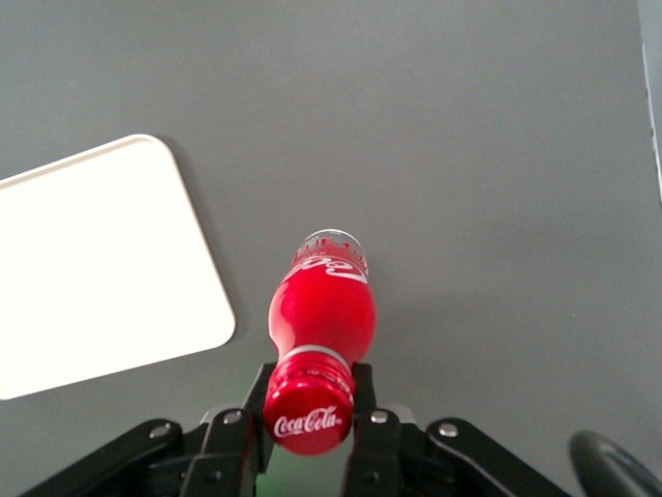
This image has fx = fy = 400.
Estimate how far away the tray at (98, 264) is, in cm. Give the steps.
Real size ≈ 27.5 cm
Edges: (67, 157), (120, 371)
Size in the image = sqrt((120 - 67)^2 + (371 - 157)^2) = 220 px
Distance = focal length * real size / size in the image = 400 * 27.5 / 220 = 50.0 cm
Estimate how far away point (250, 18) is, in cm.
41.4
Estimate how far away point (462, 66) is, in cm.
41.2
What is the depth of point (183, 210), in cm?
46.5
